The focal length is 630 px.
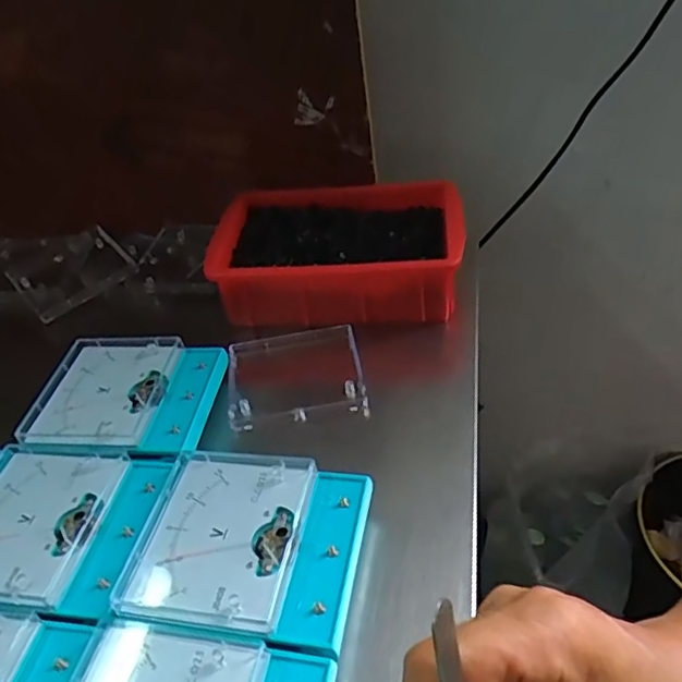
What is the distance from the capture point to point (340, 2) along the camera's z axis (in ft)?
1.515

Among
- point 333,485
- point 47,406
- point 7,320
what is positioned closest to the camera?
point 333,485

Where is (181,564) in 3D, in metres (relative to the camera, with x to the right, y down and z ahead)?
(-0.082, 0.115, 0.325)

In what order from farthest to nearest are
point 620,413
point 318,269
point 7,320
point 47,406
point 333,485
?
point 620,413 → point 7,320 → point 318,269 → point 47,406 → point 333,485

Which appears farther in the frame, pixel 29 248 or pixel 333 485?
pixel 29 248

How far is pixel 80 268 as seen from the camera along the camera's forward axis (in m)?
0.615

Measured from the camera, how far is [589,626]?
182mm

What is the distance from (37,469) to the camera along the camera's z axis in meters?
0.388

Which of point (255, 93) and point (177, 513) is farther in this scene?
point (255, 93)

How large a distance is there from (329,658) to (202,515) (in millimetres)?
106

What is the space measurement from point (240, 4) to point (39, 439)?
34.3cm

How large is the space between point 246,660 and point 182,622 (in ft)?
0.122

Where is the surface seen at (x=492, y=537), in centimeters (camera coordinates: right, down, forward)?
(22.4, 29.0, 93.1)

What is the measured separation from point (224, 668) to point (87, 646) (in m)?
0.071

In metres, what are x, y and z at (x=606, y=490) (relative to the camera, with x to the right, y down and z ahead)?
(0.417, 0.235, 0.992)

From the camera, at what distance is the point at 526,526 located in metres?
0.958

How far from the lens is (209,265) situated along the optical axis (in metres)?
0.489

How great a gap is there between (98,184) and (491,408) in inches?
23.06

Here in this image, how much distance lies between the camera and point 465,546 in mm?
356

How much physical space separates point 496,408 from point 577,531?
0.713 feet

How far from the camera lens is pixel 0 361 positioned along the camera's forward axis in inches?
21.20

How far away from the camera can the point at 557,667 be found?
172 mm

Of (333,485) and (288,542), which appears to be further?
(333,485)
